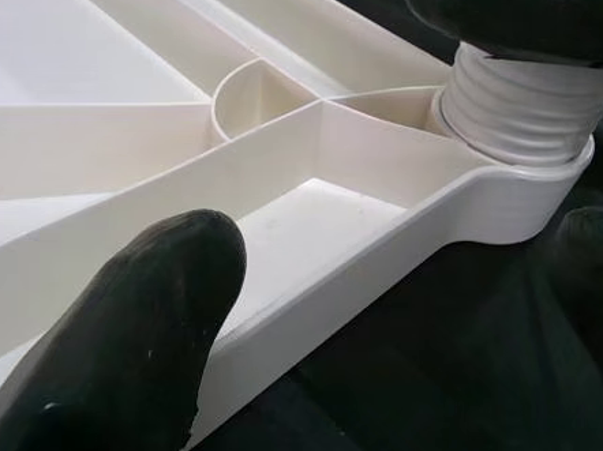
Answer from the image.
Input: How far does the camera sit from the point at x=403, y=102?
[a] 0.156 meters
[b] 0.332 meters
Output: [a] 0.156 meters
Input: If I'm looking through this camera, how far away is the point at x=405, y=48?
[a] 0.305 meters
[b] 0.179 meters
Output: [b] 0.179 meters
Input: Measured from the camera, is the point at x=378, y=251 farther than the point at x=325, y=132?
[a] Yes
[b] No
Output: [b] No
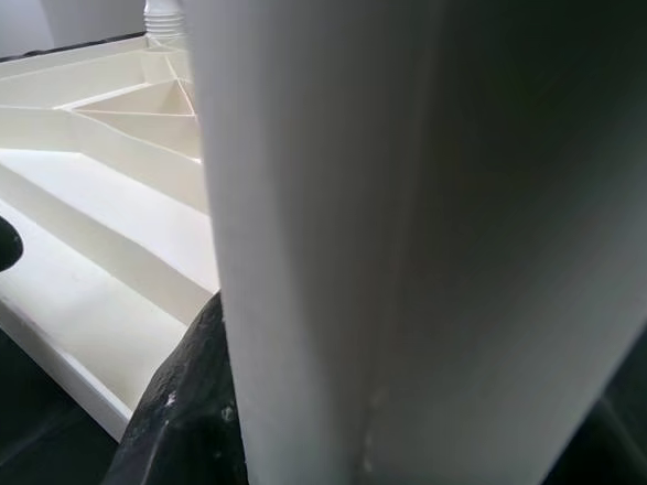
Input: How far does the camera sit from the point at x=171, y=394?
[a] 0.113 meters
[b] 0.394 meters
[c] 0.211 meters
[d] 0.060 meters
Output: [d] 0.060 meters
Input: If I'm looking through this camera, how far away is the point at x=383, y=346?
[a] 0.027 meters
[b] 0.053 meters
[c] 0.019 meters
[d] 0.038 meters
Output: [b] 0.053 meters
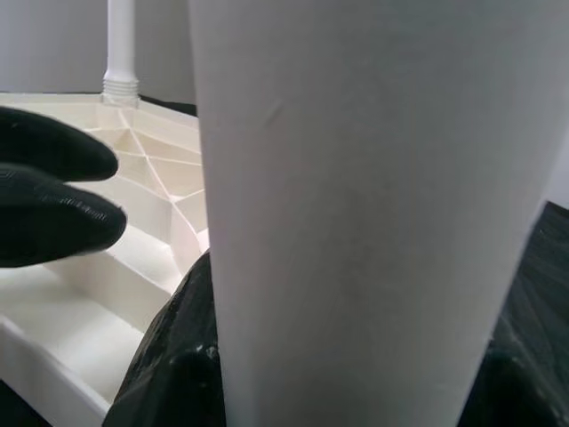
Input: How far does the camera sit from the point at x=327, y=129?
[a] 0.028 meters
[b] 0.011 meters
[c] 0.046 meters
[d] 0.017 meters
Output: [c] 0.046 meters
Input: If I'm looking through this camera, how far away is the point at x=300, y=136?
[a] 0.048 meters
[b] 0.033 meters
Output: [a] 0.048 meters
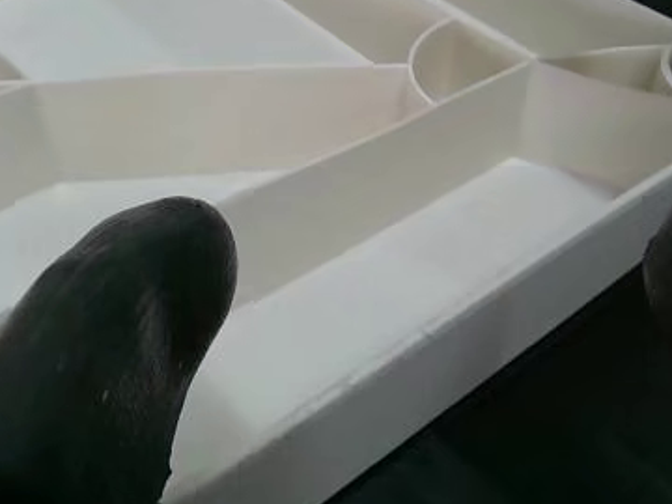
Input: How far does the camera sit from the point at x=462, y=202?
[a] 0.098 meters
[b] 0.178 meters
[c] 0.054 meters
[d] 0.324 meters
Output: [b] 0.178 meters
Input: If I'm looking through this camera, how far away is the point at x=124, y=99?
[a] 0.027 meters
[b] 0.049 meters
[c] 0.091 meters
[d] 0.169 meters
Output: [d] 0.169 meters
